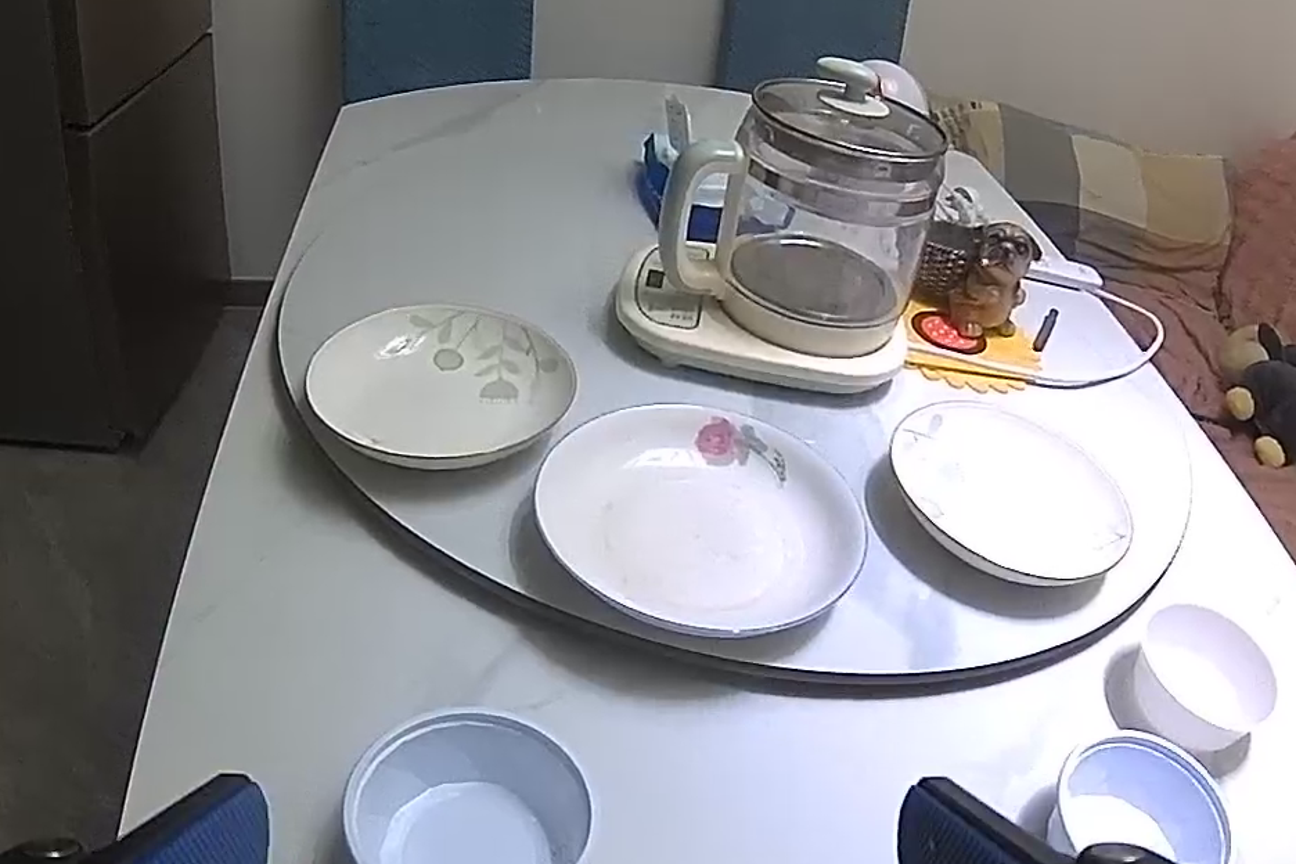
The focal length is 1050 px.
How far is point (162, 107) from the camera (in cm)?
168.6
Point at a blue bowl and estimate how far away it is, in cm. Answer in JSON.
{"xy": [467, 821], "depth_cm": 53.8}
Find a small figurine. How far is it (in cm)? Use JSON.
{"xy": [983, 281], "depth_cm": 87.7}
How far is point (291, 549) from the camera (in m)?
0.67
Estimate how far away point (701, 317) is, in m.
0.81
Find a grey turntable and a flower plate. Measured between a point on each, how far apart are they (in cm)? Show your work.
Grey turntable: pixel (1032, 648), depth ≈ 63.9 cm
Flower plate: pixel (699, 517), depth ≈ 67.2 cm
Gap across the image ≈ 23.5 cm
Depth gap = 67.2 − 63.9 = 3.3 cm
Straight-line distance = √(gap across the image² + depth gap²) = √(23.5² + 3.3²) = 23.7 cm
